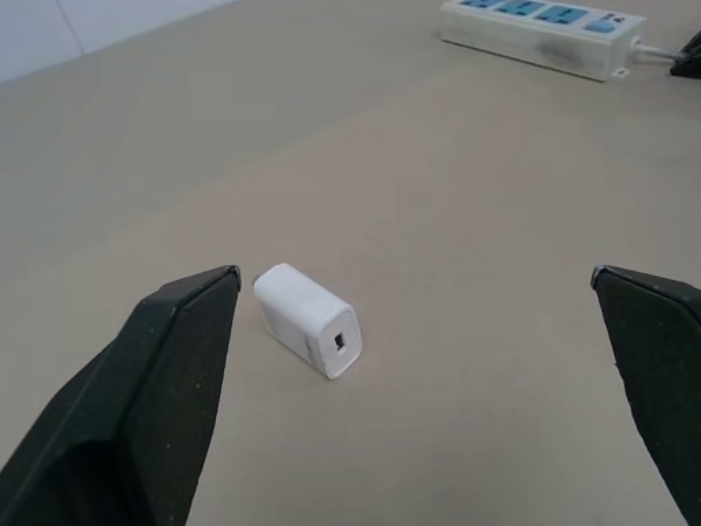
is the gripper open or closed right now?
it's open, with a wide gap between its fingers.

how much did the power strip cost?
i can't tell its price from a photo.

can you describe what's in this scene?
a small white charger sits on a plain beige surface, between two dark gripper fingers. a white power strip with blue sockets is farther back near the top right, with a cable coming out of its end. part of a pale, whitish surface shows in the top left corner.

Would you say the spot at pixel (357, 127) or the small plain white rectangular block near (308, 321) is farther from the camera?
The spot at pixel (357, 127).

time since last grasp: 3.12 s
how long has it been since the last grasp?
it's been 3.12 s since the last grasp.

